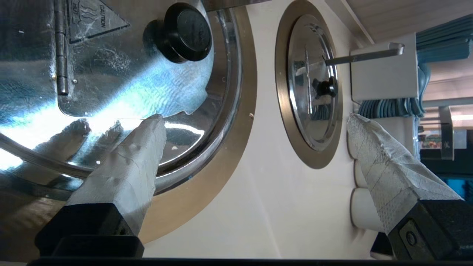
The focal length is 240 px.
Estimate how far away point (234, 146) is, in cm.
24.8
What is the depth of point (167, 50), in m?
0.193
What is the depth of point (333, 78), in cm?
50.9
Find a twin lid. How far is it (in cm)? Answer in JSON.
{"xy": [308, 85], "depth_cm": 41.5}
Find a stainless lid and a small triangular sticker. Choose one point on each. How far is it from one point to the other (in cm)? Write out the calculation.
Stainless lid: pixel (129, 85), depth ≈ 16.9 cm
Small triangular sticker: pixel (94, 20), depth ≈ 15.2 cm
Difference in the image plane ≈ 4.1 cm
Depth difference = 16.9 − 15.2 = 1.7 cm
Distance = √(difference in the image plane² + depth difference²) = √(4.1² + 1.7²) = 4.4 cm
